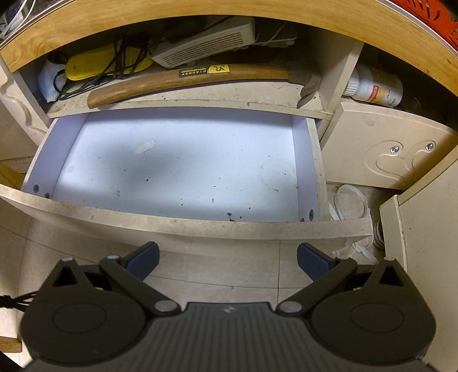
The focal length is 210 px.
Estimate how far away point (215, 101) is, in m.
0.23
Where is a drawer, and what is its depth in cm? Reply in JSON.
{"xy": [171, 225], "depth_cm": 16.5}
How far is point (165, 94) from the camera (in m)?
0.23
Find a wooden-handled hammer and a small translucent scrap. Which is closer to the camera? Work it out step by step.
Wooden-handled hammer: at (186, 80), depth ≈ 21.7 cm
Small translucent scrap: at (145, 146), depth ≈ 29.5 cm
Comparison: 21.7 < 29.5
Answer: wooden-handled hammer
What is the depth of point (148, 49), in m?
0.23
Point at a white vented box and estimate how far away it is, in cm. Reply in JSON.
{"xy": [206, 43], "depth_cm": 20.8}
